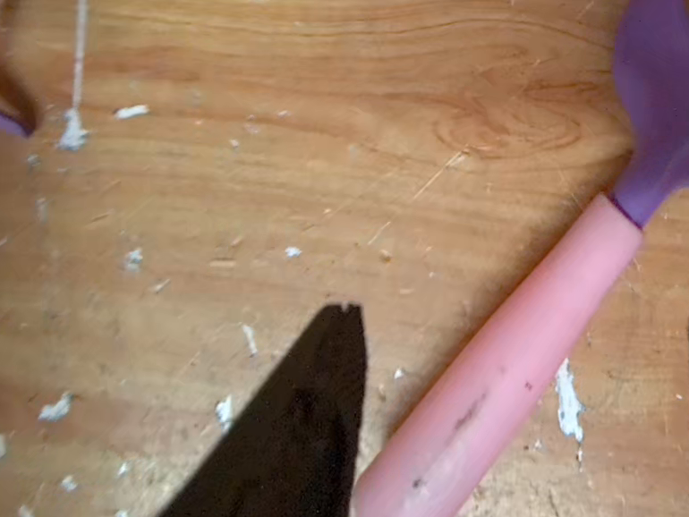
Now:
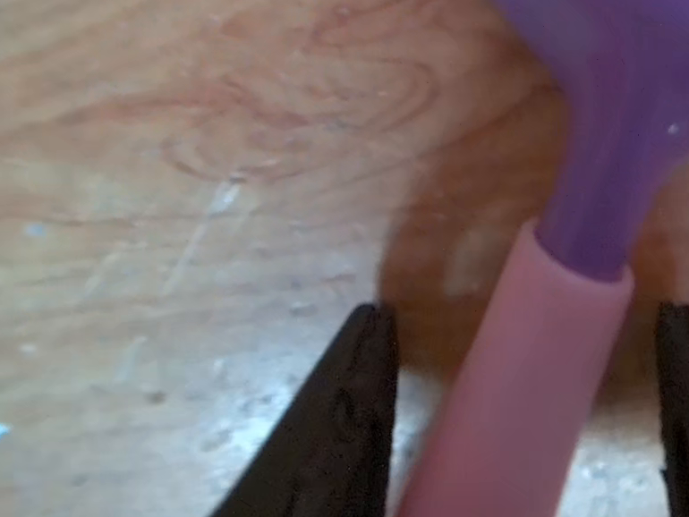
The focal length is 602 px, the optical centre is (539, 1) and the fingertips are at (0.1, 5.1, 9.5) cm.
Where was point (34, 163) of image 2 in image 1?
[365, 112]
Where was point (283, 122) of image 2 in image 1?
[497, 130]
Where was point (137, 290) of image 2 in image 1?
[395, 196]
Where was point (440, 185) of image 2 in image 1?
[569, 186]
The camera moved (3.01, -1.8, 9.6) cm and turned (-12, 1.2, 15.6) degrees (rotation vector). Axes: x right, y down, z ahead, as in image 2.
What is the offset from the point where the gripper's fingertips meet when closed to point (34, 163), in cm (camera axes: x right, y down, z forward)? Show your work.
Match in image 1: (365, 112)
Lens distortion: small
Without the rotation = (365, 112) rotated by (12, -1.2, -15.6) degrees = (375, 30)
Disparity in x = 375 - 34 = 341 px
Pixels from centre = 375 - 539 = -164 px
Depth = (focal length * move right - pixels from centre * move ahead) / disparity = (602 * 3.01 - (-164) * 9.6) / 341 = (1812.02 - (-1574.4)) / 341 = 3386.42 / 341 = 9.9 cm
Right of the camera ≈ -8.3 cm
Down from the camera ≈ 2.5 cm
From the fingertips = (right, down, depth) - fingertips = (-8.3, 2.5, 9.9) - (0.1, 5.1, 9.5) = (-8.4, -2.6, 0.4) cm
Would the fingertips close on that exact spot? no
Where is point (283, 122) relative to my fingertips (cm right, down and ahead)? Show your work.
Match in image 1: (497, 130)
Lens distortion: small
Without the rotation = (497, 130) rotated by (12, -1.2, -15.6) degrees = (504, 12)
Disparity in x = 504 - 283 = 221 px
Pixels from centre = 504 - 539 = -35 px
Depth = (focal length * move right - pixels from centre * move ahead) / disparity = (602 * 3.01 - (-35) * 9.6) / 221 = (1812.02 - (-336)) / 221 = 2148.02 / 221 = 9.7 cm
Right of the camera ≈ -4.1 cm
Down from the camera ≈ 1.8 cm
From the fingertips = (right, down, depth) - fingertips = (-4.1, 1.8, 9.7) - (0.1, 5.1, 9.5) = (-4.2, -3.3, 0.2) cm
Would the fingertips close on that exact spot? no
